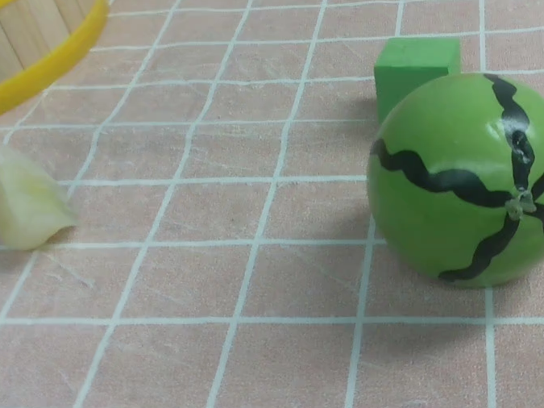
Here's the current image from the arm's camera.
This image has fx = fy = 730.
| toy watermelon position in the image | (x=474, y=181) |
| nearer item, the spot at (x=139, y=399) vs the spot at (x=129, y=182) | The spot at (x=139, y=399) |
